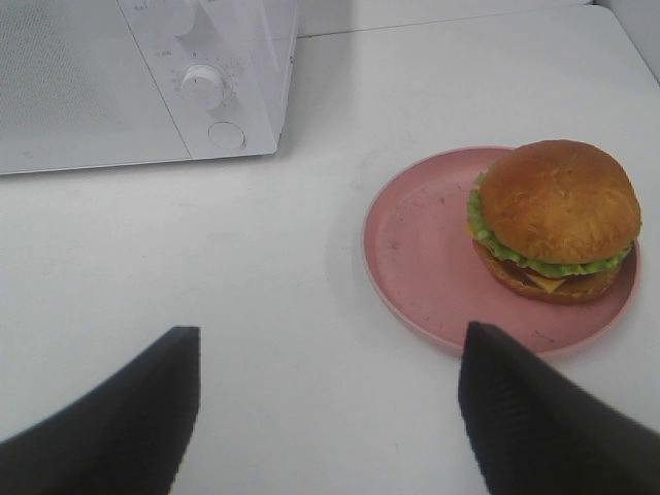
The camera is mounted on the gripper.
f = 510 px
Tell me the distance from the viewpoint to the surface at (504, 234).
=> 357 mm
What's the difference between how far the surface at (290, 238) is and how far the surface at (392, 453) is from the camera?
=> 130 mm
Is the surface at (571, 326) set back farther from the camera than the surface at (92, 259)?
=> No
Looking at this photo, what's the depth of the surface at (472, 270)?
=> 419 mm
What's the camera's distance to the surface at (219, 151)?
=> 528 mm
